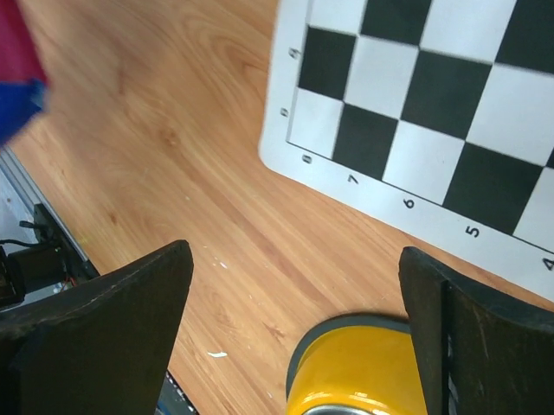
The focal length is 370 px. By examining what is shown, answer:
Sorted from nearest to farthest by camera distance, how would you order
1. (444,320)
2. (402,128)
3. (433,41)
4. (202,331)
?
(444,320) → (433,41) → (402,128) → (202,331)

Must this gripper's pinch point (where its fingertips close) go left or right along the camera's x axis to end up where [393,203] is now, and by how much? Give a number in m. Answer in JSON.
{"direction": "right", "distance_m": 0.061}

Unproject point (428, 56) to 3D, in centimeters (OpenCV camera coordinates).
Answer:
(7.7, -7.6, 18.0)

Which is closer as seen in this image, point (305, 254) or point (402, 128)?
point (402, 128)

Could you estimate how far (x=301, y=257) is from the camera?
272mm

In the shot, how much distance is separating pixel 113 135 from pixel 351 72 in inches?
11.67

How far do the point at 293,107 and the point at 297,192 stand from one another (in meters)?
0.058

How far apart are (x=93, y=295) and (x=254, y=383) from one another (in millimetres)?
295

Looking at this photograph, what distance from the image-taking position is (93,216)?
498 mm

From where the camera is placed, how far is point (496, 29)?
15.8 cm

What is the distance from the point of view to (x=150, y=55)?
0.336 meters

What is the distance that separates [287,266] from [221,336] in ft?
0.437

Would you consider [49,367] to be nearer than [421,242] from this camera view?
Yes

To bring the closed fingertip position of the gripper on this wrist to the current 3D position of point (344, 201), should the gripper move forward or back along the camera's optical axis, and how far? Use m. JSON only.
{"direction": "forward", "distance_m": 0.086}

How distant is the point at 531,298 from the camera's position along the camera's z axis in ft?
0.571

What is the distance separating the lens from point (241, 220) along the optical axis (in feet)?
1.006

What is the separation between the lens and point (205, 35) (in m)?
0.284

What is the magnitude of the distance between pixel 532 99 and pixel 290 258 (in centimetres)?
18.4

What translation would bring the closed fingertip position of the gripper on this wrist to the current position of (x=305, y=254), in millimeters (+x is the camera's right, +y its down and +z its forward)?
(14, 17, 120)

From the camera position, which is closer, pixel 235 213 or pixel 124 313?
pixel 124 313

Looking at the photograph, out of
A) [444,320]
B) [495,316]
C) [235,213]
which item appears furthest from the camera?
[235,213]

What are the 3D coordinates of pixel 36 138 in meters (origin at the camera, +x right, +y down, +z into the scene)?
(-0.345, -0.099, 0.563)

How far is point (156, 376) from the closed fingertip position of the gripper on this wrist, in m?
0.065

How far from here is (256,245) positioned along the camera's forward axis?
30.2 centimetres

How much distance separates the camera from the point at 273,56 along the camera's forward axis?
24.5cm

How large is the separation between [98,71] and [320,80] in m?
0.285

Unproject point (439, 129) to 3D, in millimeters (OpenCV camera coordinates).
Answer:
(84, -41, 185)
